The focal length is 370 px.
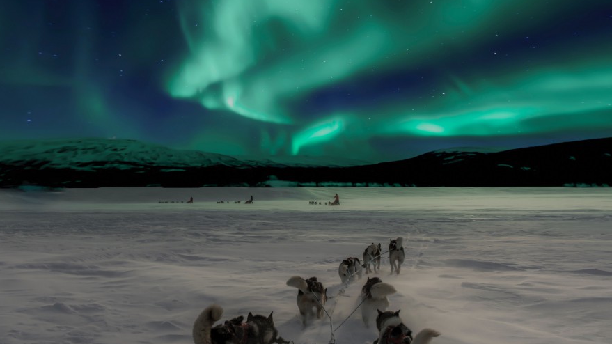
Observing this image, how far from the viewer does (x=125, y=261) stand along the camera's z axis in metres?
9.53

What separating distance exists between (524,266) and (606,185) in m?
93.2

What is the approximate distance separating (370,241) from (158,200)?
38944 mm

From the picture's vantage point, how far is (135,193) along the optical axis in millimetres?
50511

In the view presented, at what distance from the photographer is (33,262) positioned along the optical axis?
29.9ft

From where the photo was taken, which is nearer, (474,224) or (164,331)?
(164,331)

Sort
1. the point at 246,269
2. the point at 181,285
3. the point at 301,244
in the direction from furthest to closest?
the point at 301,244 > the point at 246,269 > the point at 181,285

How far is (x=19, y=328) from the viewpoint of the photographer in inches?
191

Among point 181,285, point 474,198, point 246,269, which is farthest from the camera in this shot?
point 474,198

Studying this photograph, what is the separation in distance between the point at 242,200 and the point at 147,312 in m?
39.5

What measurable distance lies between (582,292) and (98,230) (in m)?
17.6

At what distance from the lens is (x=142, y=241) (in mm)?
13221

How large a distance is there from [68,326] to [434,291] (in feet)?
18.1

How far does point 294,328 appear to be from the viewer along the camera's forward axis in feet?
16.0

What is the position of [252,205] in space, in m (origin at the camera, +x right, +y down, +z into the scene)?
(-5.01, 3.23, 34.42)

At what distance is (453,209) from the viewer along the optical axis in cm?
2786

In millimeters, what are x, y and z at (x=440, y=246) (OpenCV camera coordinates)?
(4287, 2381, 11576)

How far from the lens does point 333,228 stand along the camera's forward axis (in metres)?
16.8

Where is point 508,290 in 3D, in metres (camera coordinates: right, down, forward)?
(3.47, 2.04, 6.20)

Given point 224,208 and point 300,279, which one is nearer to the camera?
point 300,279

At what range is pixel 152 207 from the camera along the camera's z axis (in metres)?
33.1

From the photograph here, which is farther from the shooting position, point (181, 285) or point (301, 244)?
point (301, 244)

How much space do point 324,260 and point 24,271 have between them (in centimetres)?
699
